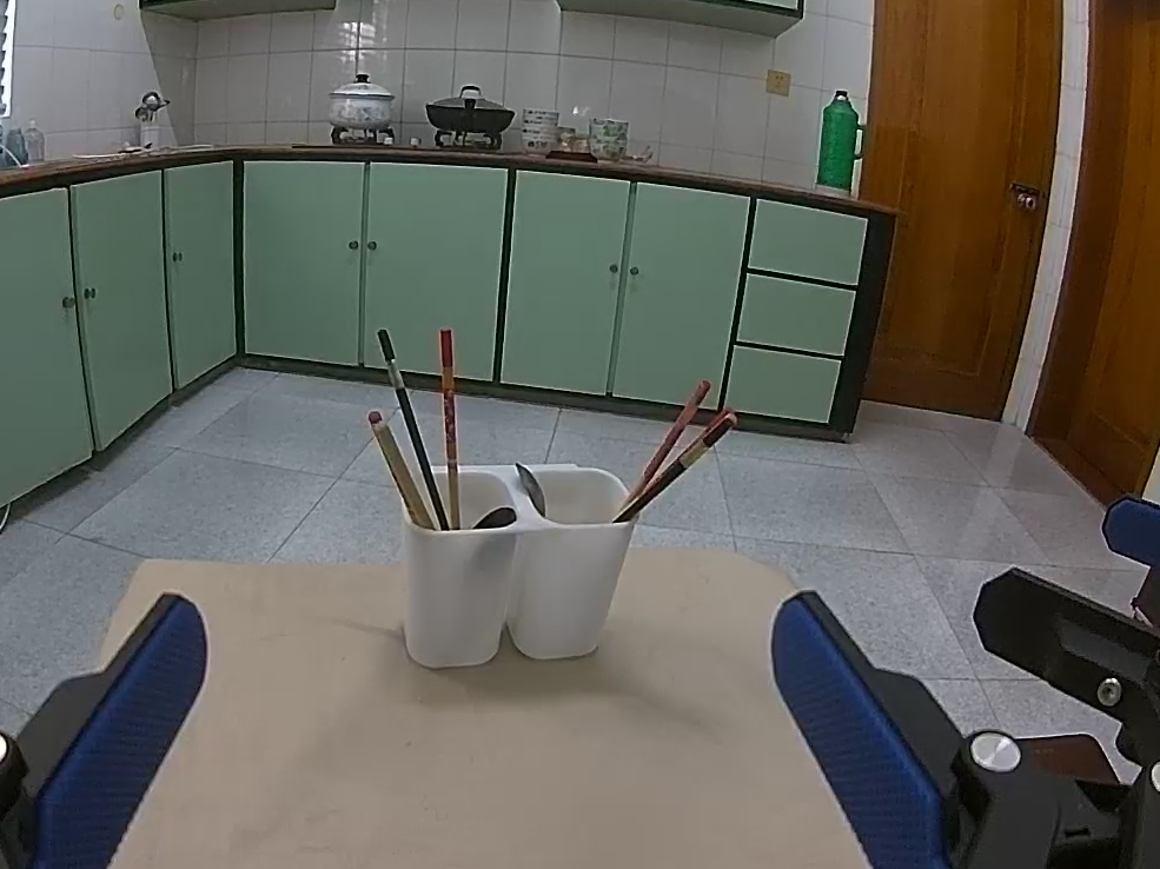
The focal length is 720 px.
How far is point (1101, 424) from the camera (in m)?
2.05
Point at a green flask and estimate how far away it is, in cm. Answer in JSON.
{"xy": [841, 127], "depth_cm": 202.0}
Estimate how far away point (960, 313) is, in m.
2.47
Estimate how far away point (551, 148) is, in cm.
220.3
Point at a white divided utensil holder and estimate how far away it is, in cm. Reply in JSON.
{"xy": [574, 552], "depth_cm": 44.8}
